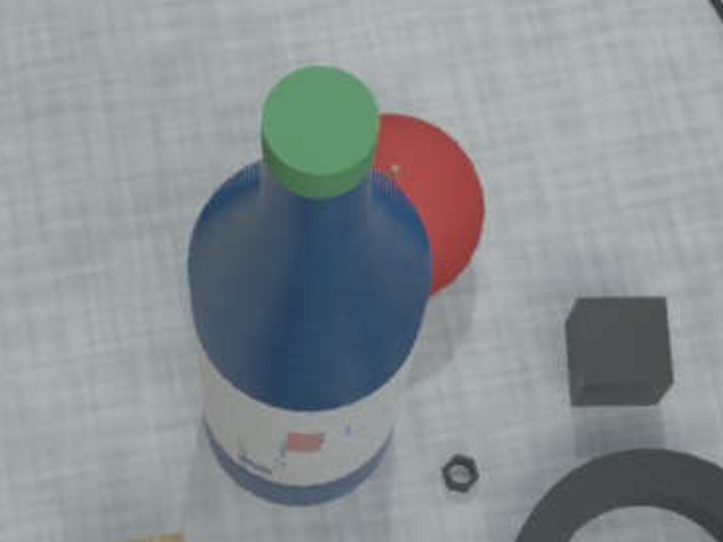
Tell me the distance between the camera and the cube @ column 619, row 351.
(A) 75cm (B) 121cm
Answer: (A)
Estimate the camera's range to pixel column 203, row 355.
(A) 33cm (B) 63cm
Answer: (B)
Distance from camera to pixel column 611, row 377: does it exceed 160cm?
(A) Yes (B) No
Answer: (B)
Distance of pixel column 174, row 142 from the lens?
(A) 30cm (B) 18cm (C) 49cm (D) 81cm
Answer: (D)
What's the depth to pixel column 412, row 434?
(A) 32cm (B) 20cm (C) 50cm (D) 77cm
Answer: (D)
Determine the distance from pixel column 611, row 377 to the cube @ column 619, row 351. (Unit: cm) Round it.
Answer: 1cm
Give me the range from the camera to pixel column 550, row 405.
(A) 168cm (B) 779cm (C) 362cm (D) 78cm
Answer: (D)
